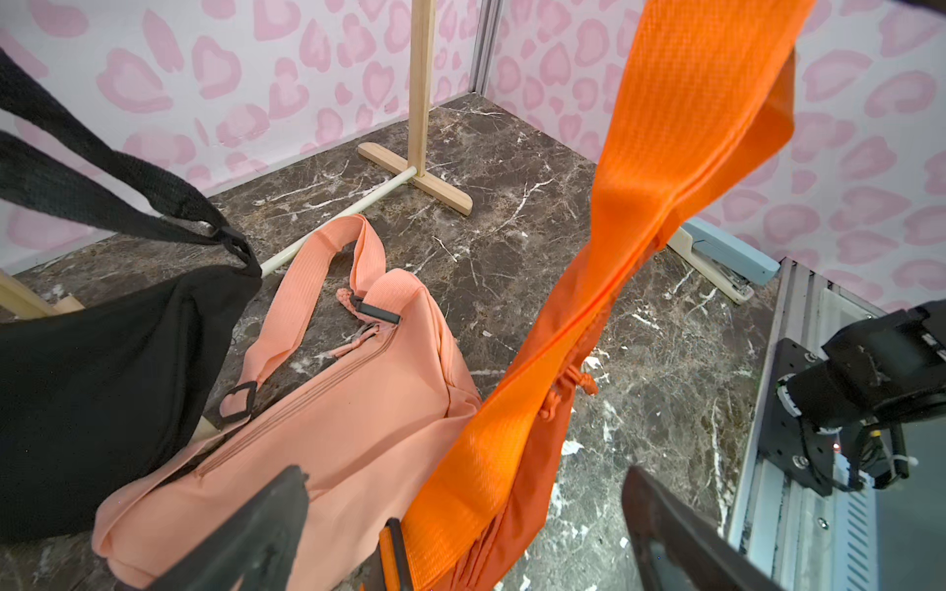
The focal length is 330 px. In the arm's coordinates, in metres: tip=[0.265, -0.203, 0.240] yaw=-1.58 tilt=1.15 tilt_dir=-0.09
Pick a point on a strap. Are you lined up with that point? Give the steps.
Strap: at (701, 121)
Where the gripper would land if lowered straight down: (416, 545)
Gap right in the picture ≈ 0.059 m
Gap up in the picture ≈ 0.077 m
Picture right, in the arm's axes = (cos(yaw), sin(yaw)) = (cos(-1.58), sin(-1.58)) = (-0.009, -1.000)
Picture up, in the arm's axes = (-sin(yaw), cos(yaw)) = (1.000, -0.009)
Move = gap right × picture right + gap up × picture up = 0.059 × (-0.009, -1.000) + 0.077 × (1.000, -0.009) = (0.076, -0.060) m
New position = tip + move = (0.265, -0.203) + (0.076, -0.060) = (0.341, -0.263) m
Length of the move = √(0.076² + (-0.060)²) = 0.097 m
Lined up (within 0.02 m)? 0.097 ≥ 0.02, so no
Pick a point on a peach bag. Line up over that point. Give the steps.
Peach bag: at (369, 425)
Where the gripper would land if lowered straight down: (416, 545)
Gap right in the picture ≈ -0.051 m
Gap up in the picture ≈ 0.083 m
Picture right, in the arm's axes = (cos(yaw), sin(yaw)) = (cos(-1.58), sin(-1.58)) = (-0.009, -1.000)
Picture up, in the arm's axes = (-sin(yaw), cos(yaw)) = (1.000, -0.009)
Move = gap right × picture right + gap up × picture up = -0.051 × (-0.009, -1.000) + 0.083 × (1.000, -0.009) = (0.083, 0.050) m
New position = tip + move = (0.265, -0.203) + (0.083, 0.050) = (0.348, -0.153) m
Length of the move = √(0.083² + 0.050²) = 0.097 m
Lined up already (within 0.02 m)? 0.097 ≥ 0.02, so no
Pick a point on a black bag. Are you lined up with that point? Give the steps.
Black bag: at (110, 372)
Where the gripper would land if lowered straight down: (416, 545)
Gap right in the picture ≈ -0.222 m
Gap up in the picture ≈ 0.083 m
Picture right, in the arm's axes = (cos(yaw), sin(yaw)) = (cos(-1.58), sin(-1.58)) = (-0.009, -1.000)
Picture up, in the arm's axes = (-sin(yaw), cos(yaw)) = (1.000, -0.009)
Move = gap right × picture right + gap up × picture up = -0.222 × (-0.009, -1.000) + 0.083 × (1.000, -0.009) = (0.085, 0.221) m
New position = tip + move = (0.265, -0.203) + (0.085, 0.221) = (0.350, 0.018) m
Length of the move = √(0.085² + 0.221²) = 0.237 m
Lined up (within 0.02 m)? 0.237 ≥ 0.02, so no
